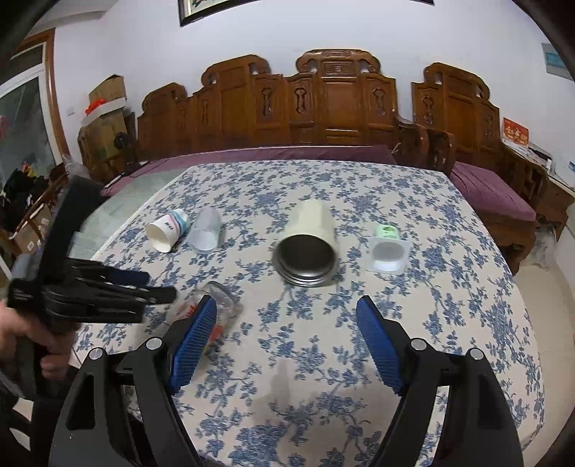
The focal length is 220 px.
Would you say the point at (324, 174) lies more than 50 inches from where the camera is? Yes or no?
No

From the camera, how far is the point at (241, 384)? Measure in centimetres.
21.5 centimetres, roughly.

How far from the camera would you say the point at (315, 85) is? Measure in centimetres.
It's 110.6 centimetres away.

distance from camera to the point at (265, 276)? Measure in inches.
Maybe 13.5 inches.

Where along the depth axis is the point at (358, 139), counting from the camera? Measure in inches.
Approximately 47.0 inches.

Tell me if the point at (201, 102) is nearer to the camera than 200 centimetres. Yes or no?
Yes

